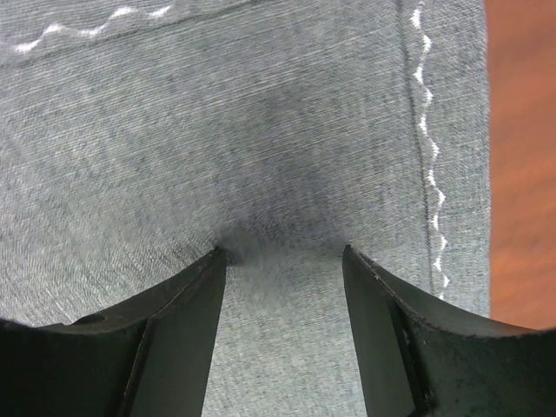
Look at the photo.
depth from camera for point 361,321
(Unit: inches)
That's 4.5 inches.
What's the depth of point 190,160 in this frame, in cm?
Its depth is about 13.1 centimetres.
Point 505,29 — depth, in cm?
Somewhere near 12.2 centimetres.
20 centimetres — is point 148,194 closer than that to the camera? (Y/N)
Y.
